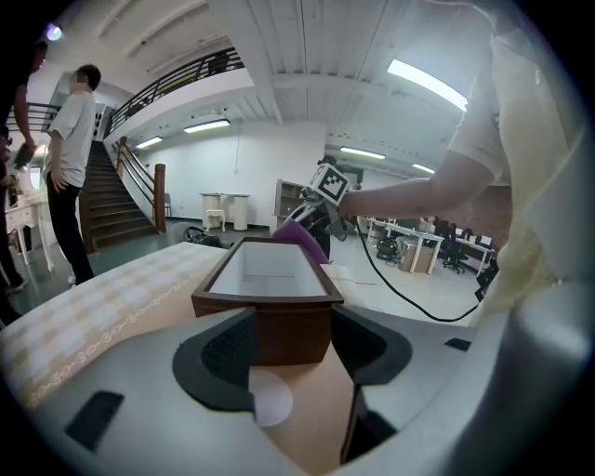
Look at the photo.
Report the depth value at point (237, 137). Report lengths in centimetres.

269.4 centimetres

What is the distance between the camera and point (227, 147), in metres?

2.762 metres

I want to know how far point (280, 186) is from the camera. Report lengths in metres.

2.209 metres

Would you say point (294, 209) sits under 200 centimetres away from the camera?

no

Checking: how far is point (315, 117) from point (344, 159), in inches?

72.5 inches

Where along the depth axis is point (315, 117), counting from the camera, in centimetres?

241.8 centimetres

